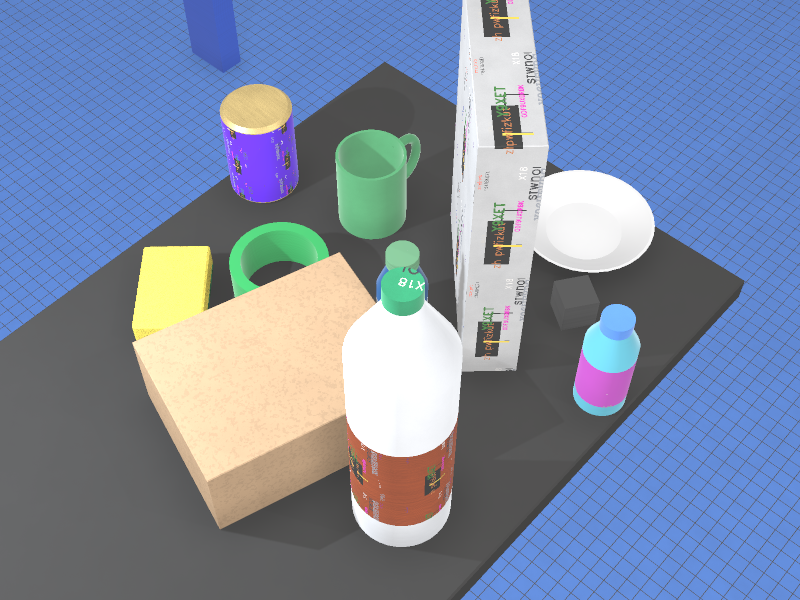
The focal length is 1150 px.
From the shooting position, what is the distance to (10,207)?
249.3 centimetres

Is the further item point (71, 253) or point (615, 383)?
point (71, 253)

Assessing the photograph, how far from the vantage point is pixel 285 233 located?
115.6 centimetres

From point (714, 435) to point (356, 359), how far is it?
148.4 cm

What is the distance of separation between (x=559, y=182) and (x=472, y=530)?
0.416 metres

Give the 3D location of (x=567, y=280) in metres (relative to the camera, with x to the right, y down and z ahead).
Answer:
(0.165, -0.019, 1.130)

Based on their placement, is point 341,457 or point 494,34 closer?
point 494,34

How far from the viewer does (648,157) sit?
8.499 feet

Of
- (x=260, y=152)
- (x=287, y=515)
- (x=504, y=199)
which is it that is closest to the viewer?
(x=504, y=199)

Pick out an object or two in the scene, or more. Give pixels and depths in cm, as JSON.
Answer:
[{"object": "sponge", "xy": [171, 287], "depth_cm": 112.9}]

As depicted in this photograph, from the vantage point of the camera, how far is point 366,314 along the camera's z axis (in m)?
0.820

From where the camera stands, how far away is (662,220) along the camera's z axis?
8.120ft

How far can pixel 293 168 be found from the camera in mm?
1225

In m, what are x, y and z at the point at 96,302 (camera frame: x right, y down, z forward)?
(-0.306, 0.003, 1.157)

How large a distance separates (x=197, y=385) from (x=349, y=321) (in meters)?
0.147

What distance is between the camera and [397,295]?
2.523 feet

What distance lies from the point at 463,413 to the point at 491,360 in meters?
0.058

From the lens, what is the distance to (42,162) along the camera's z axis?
2577 millimetres
